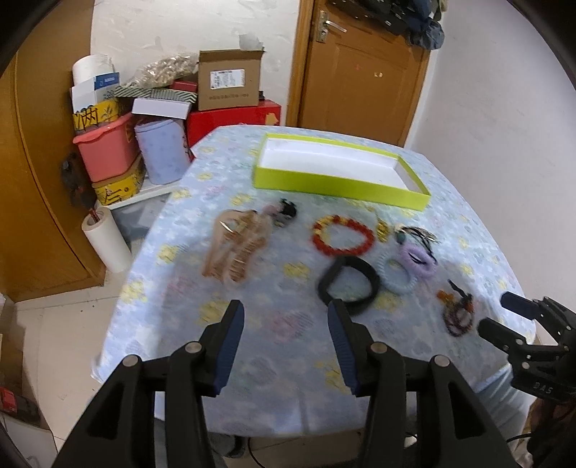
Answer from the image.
am i right that point (255,178) is further from camera than point (400,136)
Answer: no
am i right that point (403,395) is further from camera than point (250,344)
Answer: no
am i right that point (131,182) is further from camera than point (333,382)
Answer: yes
How far is point (441,325) from me, looking through this camera? Reply in plain English.
Answer: Maybe 0.177 metres.
What distance separates point (250,344) from point (131,182)? Reply in plain English.
Answer: roughly 0.791 metres
